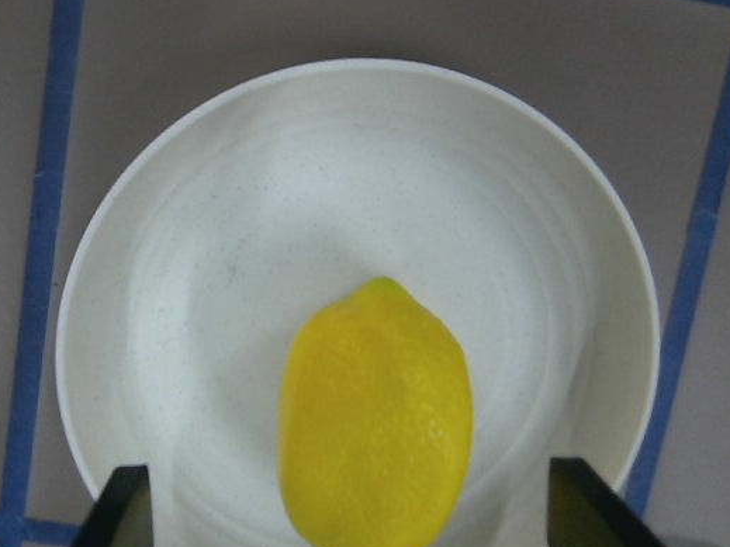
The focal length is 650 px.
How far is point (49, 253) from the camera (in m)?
0.234
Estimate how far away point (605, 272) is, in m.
0.223
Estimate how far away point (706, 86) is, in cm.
22.9
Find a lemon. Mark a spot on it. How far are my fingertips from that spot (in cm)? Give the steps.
Where the fingertips would meet: pixel (344, 475), depth ≈ 16.0 cm
Lemon: pixel (374, 422), depth ≈ 18.3 cm
Ahead = object depth - fingertip depth = 18.3 - 16.0 = 2.3 cm
Right of the fingertips ≈ 1.0 cm
Down from the fingertips ≈ -0.7 cm
Straight-line distance = √(ahead² + right² + down²) = √(2.3² + 1.0² + (-0.7)²) = 2.6 cm
